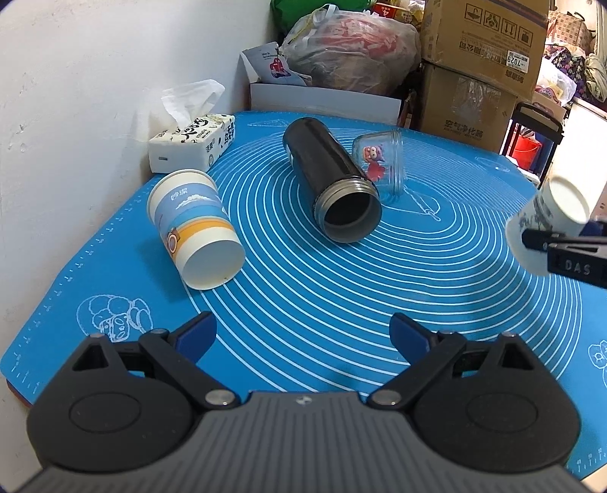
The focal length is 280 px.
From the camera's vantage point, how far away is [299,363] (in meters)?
0.173

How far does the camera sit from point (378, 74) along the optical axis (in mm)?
560

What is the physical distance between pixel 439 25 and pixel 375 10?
1.664 ft

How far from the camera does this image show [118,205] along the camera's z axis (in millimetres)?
308

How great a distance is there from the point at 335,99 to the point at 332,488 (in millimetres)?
652

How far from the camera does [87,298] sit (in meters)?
0.191

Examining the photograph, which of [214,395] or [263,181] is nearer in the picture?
[214,395]

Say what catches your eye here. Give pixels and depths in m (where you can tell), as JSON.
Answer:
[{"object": "clear glass jar", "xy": [381, 163]}, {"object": "blue mat", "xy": [379, 288], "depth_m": 0.224}, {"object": "black flask", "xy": [334, 182], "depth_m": 0.234}, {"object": "tissue box", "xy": [191, 142], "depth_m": 0.319}]

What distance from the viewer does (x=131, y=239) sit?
25.1 centimetres

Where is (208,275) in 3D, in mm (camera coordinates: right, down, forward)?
(-71, 20, 202)

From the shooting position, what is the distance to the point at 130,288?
206mm

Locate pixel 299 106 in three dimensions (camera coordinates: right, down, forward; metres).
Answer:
(-0.011, -0.327, 0.598)

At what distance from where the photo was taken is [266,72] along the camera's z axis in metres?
0.560

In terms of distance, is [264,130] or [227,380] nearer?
[227,380]

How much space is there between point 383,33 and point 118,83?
605 millimetres

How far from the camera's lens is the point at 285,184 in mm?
344

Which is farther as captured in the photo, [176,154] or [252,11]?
[252,11]

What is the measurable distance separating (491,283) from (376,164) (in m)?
0.175
